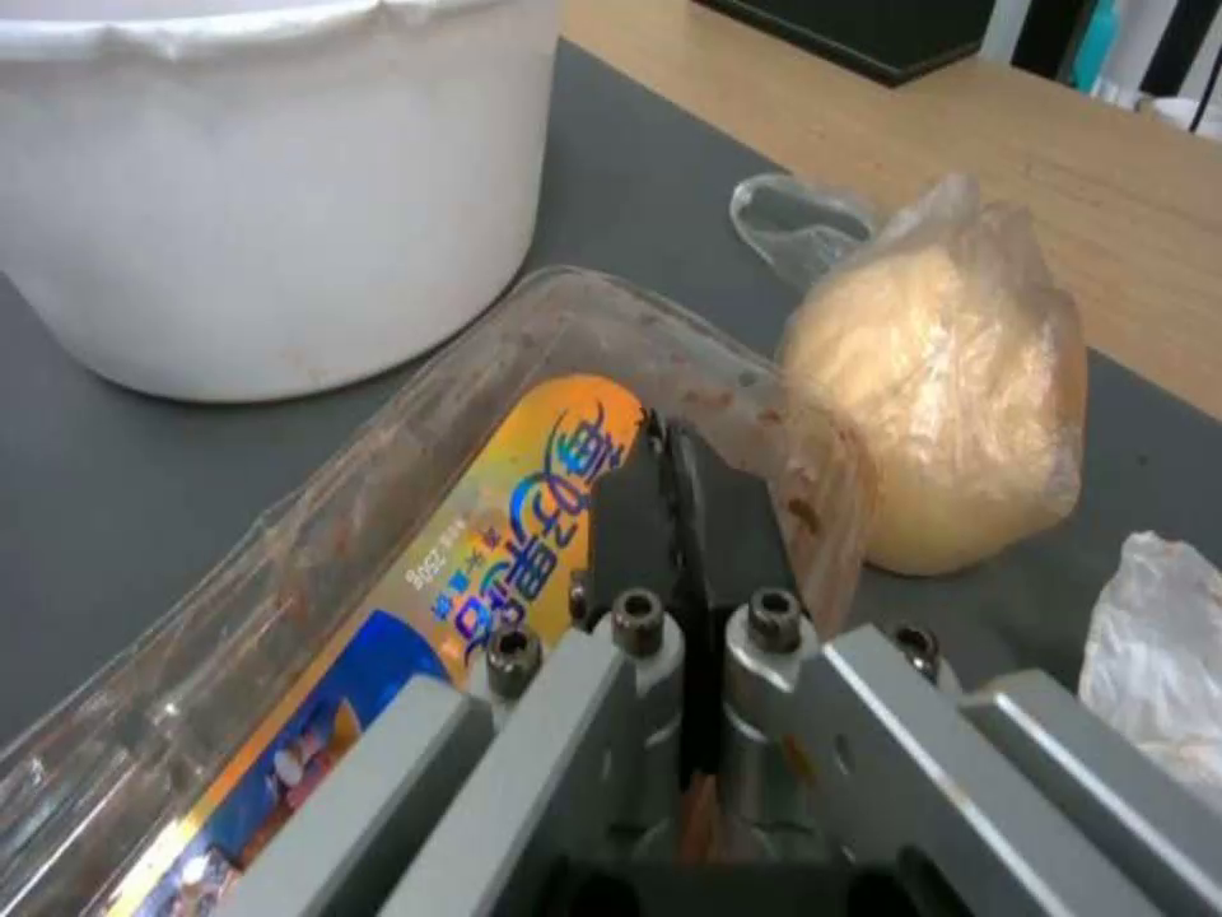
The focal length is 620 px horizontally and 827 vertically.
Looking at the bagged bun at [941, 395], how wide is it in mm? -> 65mm.
